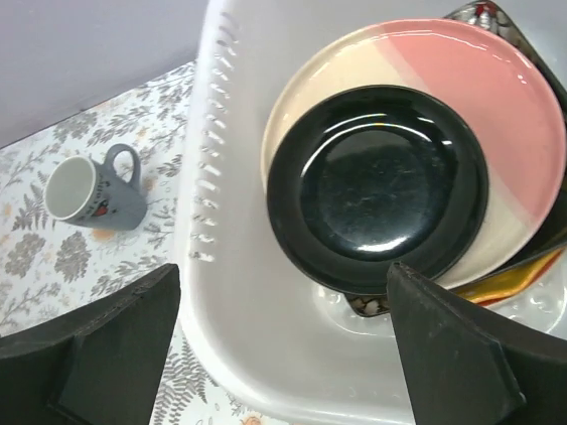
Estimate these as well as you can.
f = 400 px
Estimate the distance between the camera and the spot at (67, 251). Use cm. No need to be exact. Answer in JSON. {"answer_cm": 49}
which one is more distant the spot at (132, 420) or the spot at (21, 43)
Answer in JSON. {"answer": "spot at (21, 43)"}
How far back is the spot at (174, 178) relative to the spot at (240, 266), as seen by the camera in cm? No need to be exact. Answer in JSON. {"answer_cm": 18}
